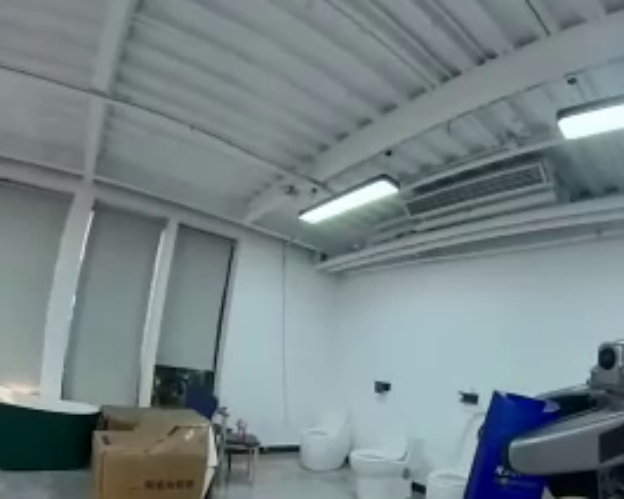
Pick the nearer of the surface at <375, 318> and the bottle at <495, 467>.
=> the bottle at <495, 467>
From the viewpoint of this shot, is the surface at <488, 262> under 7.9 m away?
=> yep
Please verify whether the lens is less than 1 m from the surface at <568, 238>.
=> nope
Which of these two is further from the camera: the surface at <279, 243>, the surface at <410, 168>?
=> the surface at <279, 243>
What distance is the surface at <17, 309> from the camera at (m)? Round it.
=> 3.1 m
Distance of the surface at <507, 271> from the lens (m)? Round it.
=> 3.2 m
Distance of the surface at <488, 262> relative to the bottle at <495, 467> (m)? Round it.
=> 3.6 m
